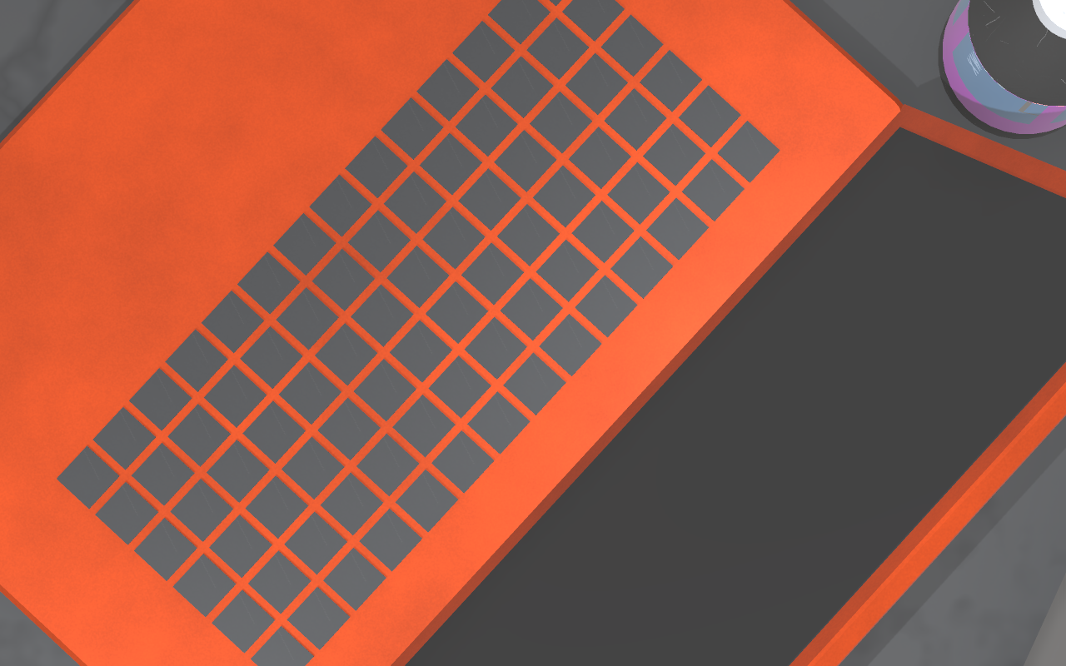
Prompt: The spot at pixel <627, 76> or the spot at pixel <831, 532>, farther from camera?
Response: the spot at pixel <627, 76>

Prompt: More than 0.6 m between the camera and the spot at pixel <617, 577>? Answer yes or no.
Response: yes

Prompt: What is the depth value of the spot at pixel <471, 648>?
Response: ~1.20 m

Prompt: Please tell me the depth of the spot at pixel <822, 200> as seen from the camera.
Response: ~1.24 m

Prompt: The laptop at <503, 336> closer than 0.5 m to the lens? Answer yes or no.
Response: no

